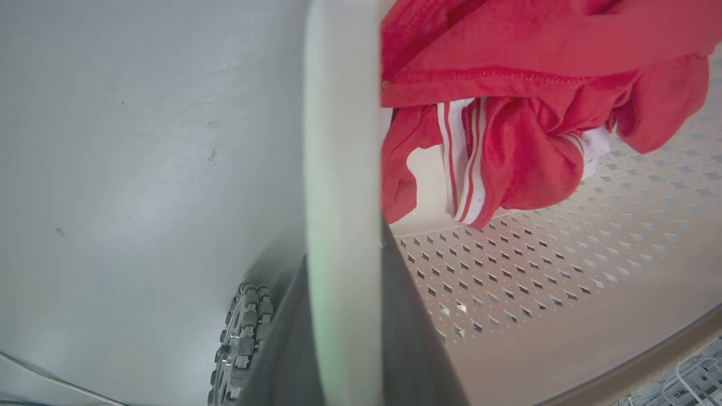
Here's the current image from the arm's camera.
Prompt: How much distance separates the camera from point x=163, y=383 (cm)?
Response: ~50.8 centimetres

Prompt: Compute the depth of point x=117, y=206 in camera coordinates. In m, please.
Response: ~0.359 metres

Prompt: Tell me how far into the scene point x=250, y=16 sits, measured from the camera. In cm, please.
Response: ~30.7 centimetres

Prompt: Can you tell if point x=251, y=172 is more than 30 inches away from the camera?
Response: no

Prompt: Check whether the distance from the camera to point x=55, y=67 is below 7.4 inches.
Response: no

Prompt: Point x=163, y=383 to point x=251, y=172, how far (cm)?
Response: ~47.1 centimetres

